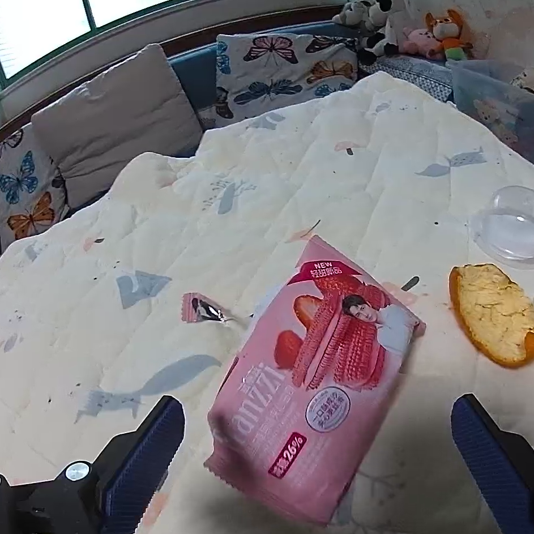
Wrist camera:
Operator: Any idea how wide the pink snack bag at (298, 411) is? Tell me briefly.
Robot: Close to 6.8 cm.
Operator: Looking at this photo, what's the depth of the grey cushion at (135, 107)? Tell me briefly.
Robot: Roughly 101.7 cm.
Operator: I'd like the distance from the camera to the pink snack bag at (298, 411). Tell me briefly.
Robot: Close to 13.9 cm.
